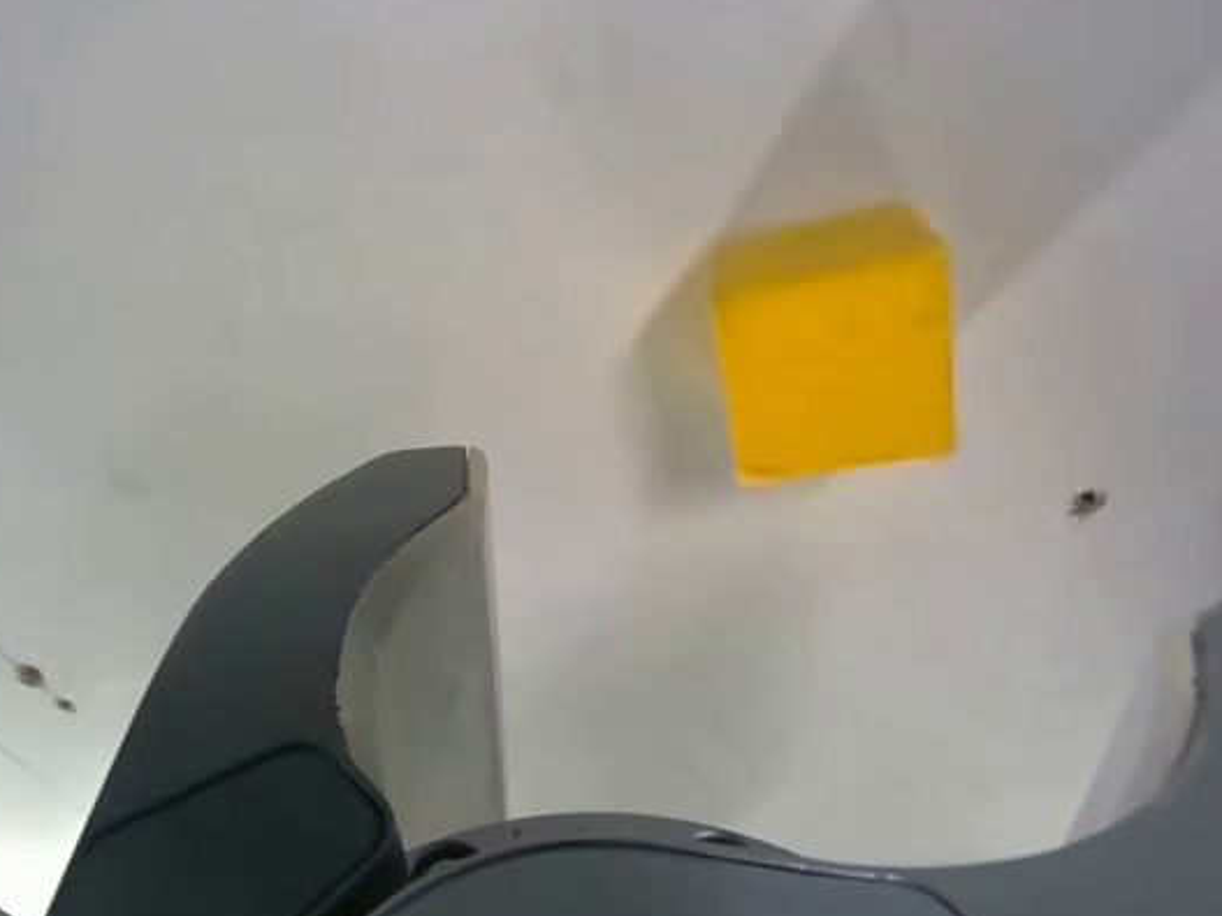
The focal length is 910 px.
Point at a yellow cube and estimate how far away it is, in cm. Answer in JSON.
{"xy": [838, 304], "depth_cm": 15.9}
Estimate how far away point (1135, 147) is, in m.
0.170
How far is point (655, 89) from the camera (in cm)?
18.2
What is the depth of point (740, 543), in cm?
23.4
